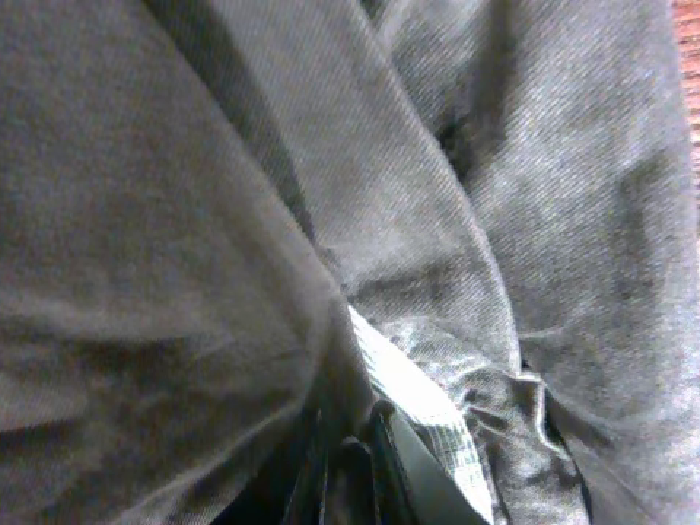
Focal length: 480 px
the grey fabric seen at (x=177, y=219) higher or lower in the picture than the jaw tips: higher
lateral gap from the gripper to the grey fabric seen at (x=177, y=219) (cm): left: 2.7
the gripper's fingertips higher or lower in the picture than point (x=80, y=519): higher
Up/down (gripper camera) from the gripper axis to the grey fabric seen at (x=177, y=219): up
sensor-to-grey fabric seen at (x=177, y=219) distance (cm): 7.5
